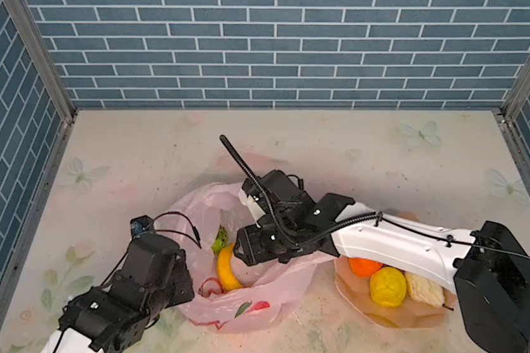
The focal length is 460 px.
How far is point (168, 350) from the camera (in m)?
0.849
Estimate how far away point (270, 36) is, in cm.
109.7
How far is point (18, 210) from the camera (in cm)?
104.2
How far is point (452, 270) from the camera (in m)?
0.506
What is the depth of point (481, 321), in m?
0.497
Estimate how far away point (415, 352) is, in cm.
85.0
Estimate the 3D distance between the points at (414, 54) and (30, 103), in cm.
93.0
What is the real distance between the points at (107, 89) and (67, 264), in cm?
47.5
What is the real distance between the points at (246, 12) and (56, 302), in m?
0.720
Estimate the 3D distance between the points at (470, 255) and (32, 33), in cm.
101.0
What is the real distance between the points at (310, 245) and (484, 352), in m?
0.246
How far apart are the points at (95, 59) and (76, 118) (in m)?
0.187
